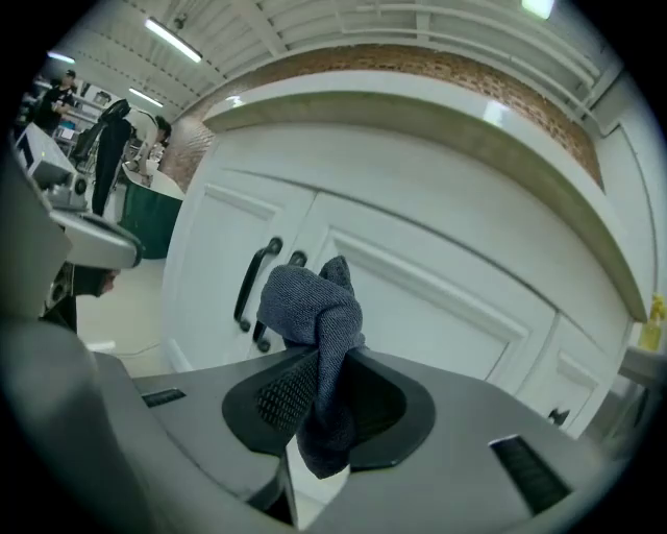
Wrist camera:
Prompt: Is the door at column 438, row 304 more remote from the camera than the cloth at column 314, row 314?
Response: yep

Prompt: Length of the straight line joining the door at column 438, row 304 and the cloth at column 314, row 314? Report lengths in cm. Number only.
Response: 10.8

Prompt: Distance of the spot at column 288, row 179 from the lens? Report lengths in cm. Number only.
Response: 17.9

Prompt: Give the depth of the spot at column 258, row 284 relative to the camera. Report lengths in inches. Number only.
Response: 7.3

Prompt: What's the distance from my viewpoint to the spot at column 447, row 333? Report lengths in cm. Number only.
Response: 11.9

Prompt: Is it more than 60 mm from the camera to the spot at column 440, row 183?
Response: yep

